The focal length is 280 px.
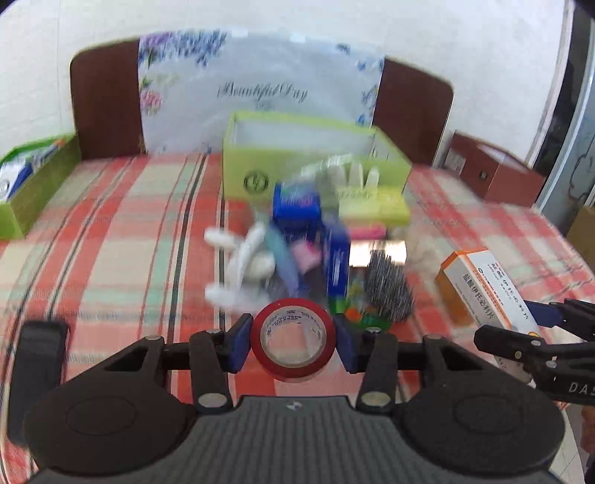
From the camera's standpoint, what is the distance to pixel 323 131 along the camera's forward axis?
0.474 meters

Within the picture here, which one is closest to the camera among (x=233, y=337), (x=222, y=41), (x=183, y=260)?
(x=233, y=337)

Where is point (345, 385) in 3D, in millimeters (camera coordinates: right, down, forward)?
(45, 115, 215)

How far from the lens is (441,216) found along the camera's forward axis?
454 mm

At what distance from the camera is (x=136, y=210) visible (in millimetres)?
349

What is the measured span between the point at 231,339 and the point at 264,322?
0.085 ft

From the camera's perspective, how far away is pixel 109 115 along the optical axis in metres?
0.412

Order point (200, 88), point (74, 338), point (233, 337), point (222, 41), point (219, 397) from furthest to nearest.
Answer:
point (200, 88) → point (222, 41) → point (74, 338) → point (233, 337) → point (219, 397)

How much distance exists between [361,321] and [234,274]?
12.7 centimetres

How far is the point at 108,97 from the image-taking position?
38.7 cm

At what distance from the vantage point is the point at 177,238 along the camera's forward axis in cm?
32.1

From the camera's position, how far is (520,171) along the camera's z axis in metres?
0.482

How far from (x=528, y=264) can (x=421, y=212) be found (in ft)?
0.851

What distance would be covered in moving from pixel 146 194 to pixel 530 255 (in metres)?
0.736

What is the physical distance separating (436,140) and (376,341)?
66.9 cm

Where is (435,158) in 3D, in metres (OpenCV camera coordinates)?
(0.376, -0.247, 0.633)

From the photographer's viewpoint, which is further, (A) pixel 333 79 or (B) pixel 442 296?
(A) pixel 333 79

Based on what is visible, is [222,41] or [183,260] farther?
[222,41]

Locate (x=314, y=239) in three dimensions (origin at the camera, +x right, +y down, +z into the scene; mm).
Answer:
(25, -15, 318)

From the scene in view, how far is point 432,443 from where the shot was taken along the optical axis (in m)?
0.041

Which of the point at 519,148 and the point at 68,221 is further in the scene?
the point at 519,148

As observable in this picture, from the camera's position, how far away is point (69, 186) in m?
0.375

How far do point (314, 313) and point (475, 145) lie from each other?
64.8 centimetres
